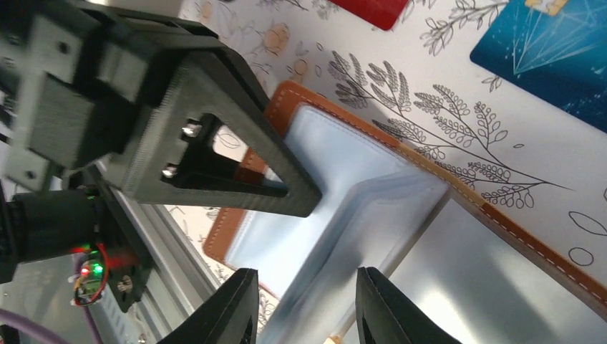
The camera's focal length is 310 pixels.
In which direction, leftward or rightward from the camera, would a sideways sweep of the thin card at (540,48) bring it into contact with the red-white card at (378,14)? leftward
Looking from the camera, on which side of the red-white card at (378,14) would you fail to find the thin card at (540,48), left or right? left
